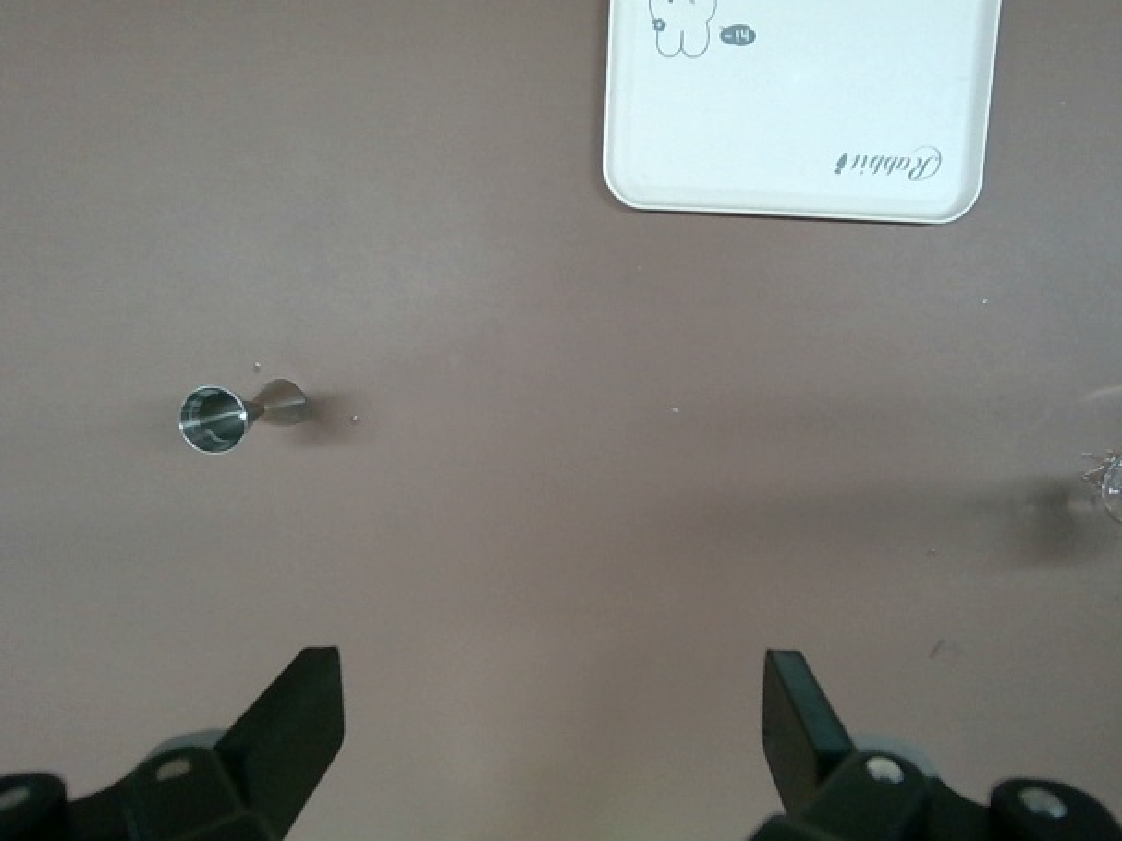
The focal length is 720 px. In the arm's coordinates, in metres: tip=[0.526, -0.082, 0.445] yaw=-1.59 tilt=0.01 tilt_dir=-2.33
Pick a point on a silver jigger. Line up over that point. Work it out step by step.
Silver jigger: at (215, 414)
Where the gripper would land: (582, 445)
Error right in the picture: about -0.260 m
Error up in the picture: about 0.039 m
Picture right, in the arm's axes = (cos(yaw), sin(yaw)) = (cos(-1.59), sin(-1.59)) = (-0.019, -1.000)
Picture up, in the arm's axes = (-sin(yaw), cos(yaw)) = (1.000, -0.019)
Move = error right * picture right + error up * picture up = -0.260 * (-0.019, -1.000) + 0.039 * (1.000, -0.019) = (0.044, 0.259) m
Goal = tip + move = (0.526, -0.082) + (0.044, 0.259) = (0.570, 0.177) m
Distance to move = sqrt(0.044^2 + 0.259^2) = 0.263 m
Lined up before moving (within 0.02 m)? 0.263 >= 0.02, so no
